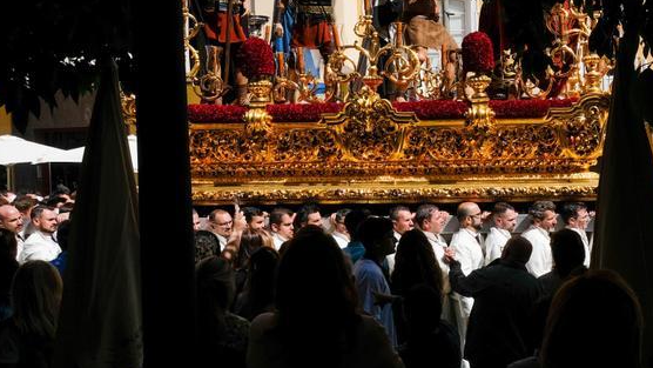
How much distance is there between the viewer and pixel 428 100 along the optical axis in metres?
16.1

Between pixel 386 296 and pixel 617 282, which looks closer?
pixel 617 282

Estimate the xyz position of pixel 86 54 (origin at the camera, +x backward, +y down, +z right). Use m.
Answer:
(-6.17, -0.61, -1.13)

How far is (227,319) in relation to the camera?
19.7 feet

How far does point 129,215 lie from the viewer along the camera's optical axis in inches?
251

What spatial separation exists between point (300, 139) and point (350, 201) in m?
1.03

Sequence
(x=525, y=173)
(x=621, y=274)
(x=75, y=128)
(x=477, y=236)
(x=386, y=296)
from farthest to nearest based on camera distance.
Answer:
(x=75, y=128) → (x=525, y=173) → (x=477, y=236) → (x=386, y=296) → (x=621, y=274)

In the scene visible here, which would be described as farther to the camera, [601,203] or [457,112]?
[457,112]

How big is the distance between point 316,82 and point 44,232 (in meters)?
6.77

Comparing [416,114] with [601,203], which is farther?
[416,114]

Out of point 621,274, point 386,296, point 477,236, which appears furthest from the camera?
point 477,236

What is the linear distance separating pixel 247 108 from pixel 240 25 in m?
2.27

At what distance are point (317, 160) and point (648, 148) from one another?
1046cm

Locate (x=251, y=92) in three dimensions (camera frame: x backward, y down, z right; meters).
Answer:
(-16.29, -1.14, -0.93)

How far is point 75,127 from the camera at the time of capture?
3165 centimetres

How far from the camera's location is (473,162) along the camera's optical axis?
15586 millimetres

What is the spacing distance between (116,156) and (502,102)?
973 centimetres

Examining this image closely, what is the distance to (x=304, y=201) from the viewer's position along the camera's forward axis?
15.8 metres

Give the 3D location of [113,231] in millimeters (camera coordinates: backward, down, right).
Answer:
(-6315, 224, -1021)

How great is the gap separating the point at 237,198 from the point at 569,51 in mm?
4454

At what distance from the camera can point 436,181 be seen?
15693 mm

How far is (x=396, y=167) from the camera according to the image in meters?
15.8

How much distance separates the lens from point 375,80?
52.7ft
